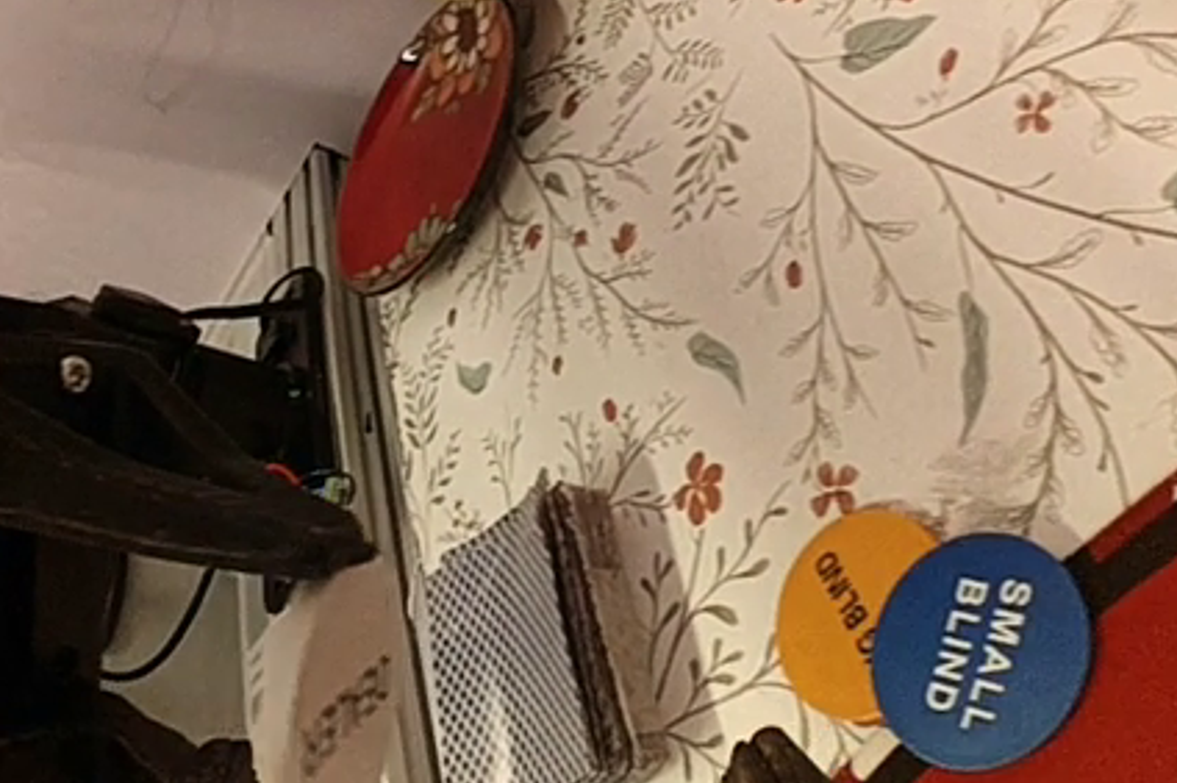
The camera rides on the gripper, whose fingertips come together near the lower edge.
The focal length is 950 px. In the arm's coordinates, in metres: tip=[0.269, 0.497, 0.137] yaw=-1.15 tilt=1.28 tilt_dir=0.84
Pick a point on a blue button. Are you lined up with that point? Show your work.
Blue button: pixel (984, 634)
Where the gripper would land if lowered vertically: (987, 769)
Offset right in the picture ≈ 0.006 m
Offset up in the picture ≈ 0.027 m
Picture right, in the arm's axes = (cos(yaw), sin(yaw)) = (cos(-1.15), sin(-1.15)) = (0.408, -0.913)
Picture up, in the arm's axes = (-sin(yaw), cos(yaw)) = (0.913, 0.408)
Move = offset right · picture right + offset up · picture up = 0.006 · (0.408, -0.913) + 0.027 · (0.913, 0.408) = (0.027, 0.006) m
Goal = tip + move = (0.269, 0.497) + (0.027, 0.006) = (0.296, 0.503) m
Length of the move = √(0.027² + 0.006²) = 0.028 m
Lined up (within 0.02 m)? 0.028 ≥ 0.02, so no
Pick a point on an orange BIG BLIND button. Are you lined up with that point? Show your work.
Orange BIG BLIND button: pixel (842, 578)
Where the gripper would land if lowered vertically: (987, 769)
Offset right in the picture ≈ -0.028 m
Offset up in the picture ≈ 0.052 m
Picture right, in the arm's axes = (cos(yaw), sin(yaw)) = (cos(-1.15), sin(-1.15)) = (0.408, -0.913)
Picture up, in the arm's axes = (-sin(yaw), cos(yaw)) = (0.913, 0.408)
Move = offset right · picture right + offset up · picture up = -0.028 · (0.408, -0.913) + 0.052 · (0.913, 0.408) = (0.036, 0.047) m
Goal = tip + move = (0.269, 0.497) + (0.036, 0.047) = (0.305, 0.544) m
Length of the move = √(0.036² + 0.047²) = 0.059 m
Lined up (within 0.02 m)? 0.059 ≥ 0.02, so no
